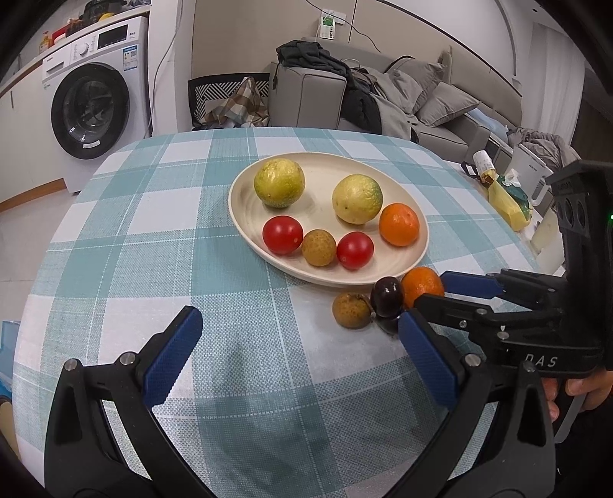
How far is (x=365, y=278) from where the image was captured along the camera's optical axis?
0.19 meters

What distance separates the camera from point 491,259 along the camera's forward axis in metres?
0.23

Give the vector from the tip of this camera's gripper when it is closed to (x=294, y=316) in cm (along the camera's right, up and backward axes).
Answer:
(-0.3, -1.9, -3.0)

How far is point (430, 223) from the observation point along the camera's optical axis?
0.27 metres

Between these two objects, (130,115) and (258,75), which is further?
(258,75)

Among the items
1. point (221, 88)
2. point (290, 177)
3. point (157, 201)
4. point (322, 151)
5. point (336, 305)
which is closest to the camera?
point (336, 305)

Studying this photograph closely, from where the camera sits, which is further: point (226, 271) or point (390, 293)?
point (226, 271)

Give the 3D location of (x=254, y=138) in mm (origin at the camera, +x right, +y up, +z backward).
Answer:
(-75, 173, -370)

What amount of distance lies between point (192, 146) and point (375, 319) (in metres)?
0.35

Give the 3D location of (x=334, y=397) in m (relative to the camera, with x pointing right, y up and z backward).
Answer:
(0.022, -0.098, -0.122)

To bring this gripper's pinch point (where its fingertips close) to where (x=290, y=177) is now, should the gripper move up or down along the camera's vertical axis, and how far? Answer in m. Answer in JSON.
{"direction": "up", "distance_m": 0.090}

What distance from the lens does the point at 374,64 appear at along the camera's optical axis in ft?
4.00

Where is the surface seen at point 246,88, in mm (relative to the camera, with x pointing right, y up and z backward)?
(-320, 930, -1206)

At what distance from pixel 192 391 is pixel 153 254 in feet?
0.40

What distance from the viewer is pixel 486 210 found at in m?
0.32

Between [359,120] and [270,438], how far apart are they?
40.57 inches

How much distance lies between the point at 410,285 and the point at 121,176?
14.61 inches

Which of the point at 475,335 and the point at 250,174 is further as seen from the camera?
the point at 250,174

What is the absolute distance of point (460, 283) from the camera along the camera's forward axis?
0.17m

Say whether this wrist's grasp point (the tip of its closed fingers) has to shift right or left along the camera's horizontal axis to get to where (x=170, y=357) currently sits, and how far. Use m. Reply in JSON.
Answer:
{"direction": "left", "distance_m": 0.051}

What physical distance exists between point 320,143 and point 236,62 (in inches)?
50.52

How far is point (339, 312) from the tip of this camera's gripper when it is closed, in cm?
3.5

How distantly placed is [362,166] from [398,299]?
7.78 inches

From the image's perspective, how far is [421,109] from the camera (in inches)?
43.99

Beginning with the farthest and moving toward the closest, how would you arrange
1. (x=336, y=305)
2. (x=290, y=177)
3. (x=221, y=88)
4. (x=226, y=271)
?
(x=221, y=88) > (x=290, y=177) > (x=226, y=271) > (x=336, y=305)

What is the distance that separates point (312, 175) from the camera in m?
0.28

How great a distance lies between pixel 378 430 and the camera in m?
0.10
